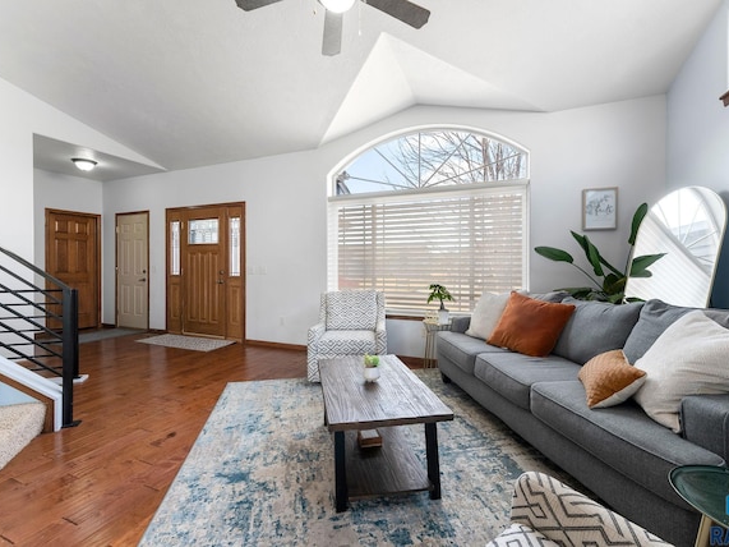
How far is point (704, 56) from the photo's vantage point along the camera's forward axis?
273cm

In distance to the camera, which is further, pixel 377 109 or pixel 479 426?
pixel 377 109

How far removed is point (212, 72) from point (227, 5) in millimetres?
838

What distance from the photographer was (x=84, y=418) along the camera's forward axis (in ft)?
8.69

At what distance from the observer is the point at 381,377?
2.22m

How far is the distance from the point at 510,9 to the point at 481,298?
2.22 metres

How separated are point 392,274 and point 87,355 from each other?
3777mm

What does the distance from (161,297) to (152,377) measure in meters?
2.57

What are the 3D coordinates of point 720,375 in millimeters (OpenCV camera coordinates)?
(1343, 383, 1423)

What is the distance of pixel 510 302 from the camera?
3077mm

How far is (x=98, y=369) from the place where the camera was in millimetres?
3817

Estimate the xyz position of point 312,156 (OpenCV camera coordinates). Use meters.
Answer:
(-0.68, -1.49, 4.72)

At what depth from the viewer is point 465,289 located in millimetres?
4125

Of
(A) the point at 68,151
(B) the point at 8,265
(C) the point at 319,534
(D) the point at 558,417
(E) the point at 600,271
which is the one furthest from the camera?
(A) the point at 68,151

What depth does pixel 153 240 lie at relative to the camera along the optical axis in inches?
230

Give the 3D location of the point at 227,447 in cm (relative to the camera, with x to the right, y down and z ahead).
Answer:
(-83, 105, 222)

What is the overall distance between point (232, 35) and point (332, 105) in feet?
3.56

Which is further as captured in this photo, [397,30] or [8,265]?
[8,265]

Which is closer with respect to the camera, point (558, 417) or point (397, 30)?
point (558, 417)

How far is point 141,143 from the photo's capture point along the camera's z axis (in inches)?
193

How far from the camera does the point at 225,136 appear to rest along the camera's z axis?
4.55m

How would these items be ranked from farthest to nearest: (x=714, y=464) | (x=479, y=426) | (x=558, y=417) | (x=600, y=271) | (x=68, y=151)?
1. (x=68, y=151)
2. (x=600, y=271)
3. (x=479, y=426)
4. (x=558, y=417)
5. (x=714, y=464)

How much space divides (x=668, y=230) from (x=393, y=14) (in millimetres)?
2594
